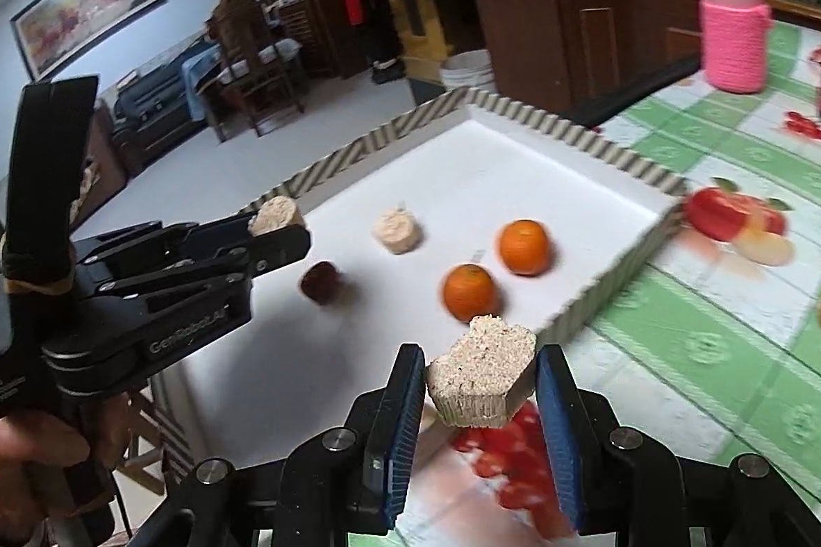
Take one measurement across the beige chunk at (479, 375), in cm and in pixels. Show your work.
True span: about 3.2 cm
Opposite edges: (477, 428), (483, 315)
Span in pixels = sqrt((483 - 477)^2 + (428 - 315)^2) = 113 px
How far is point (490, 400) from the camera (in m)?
0.107
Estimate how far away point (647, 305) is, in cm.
22.6
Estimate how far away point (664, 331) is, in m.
0.211
